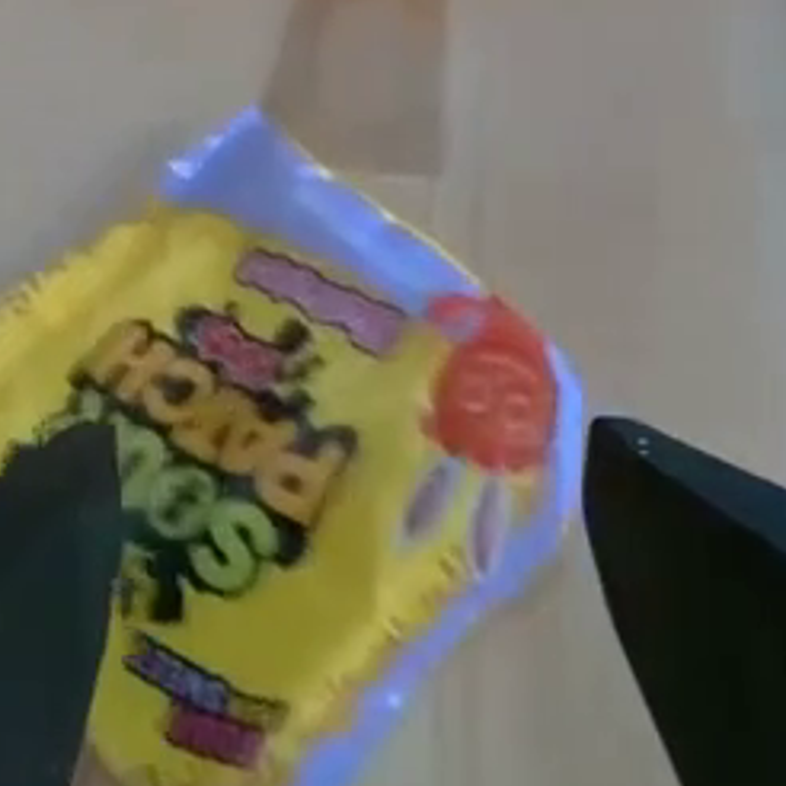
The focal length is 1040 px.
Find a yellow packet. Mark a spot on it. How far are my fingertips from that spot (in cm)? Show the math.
Where the fingertips would meet: pixel (370, 464), depth ≈ 10.9 cm
Yellow packet: pixel (337, 400), depth ≈ 12.4 cm
Forward = object depth - fingertip depth = 12.4 - 10.9 = 1.5 cm
Right of the fingertips ≈ -0.2 cm
Down from the fingertips ≈ -0.5 cm
Total distance = √(forward² + right² + down²) = √(1.5² + (-0.2)² + (-0.5)²) = 1.6 cm
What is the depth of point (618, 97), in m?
0.174
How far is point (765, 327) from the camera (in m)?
0.150
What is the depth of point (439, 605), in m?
0.120
